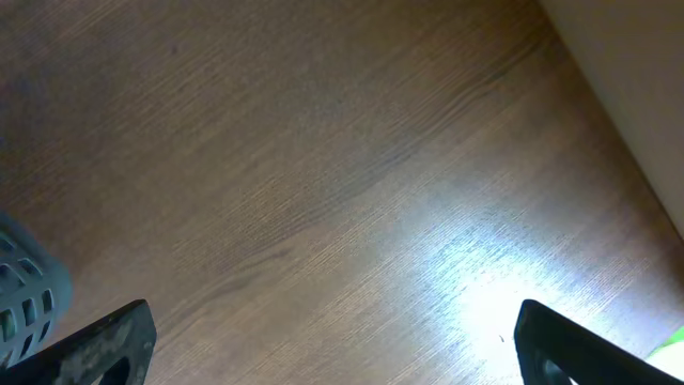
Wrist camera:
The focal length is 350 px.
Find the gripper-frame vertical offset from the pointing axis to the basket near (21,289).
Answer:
9.4 cm down
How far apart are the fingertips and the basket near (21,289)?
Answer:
approximately 27.2 cm
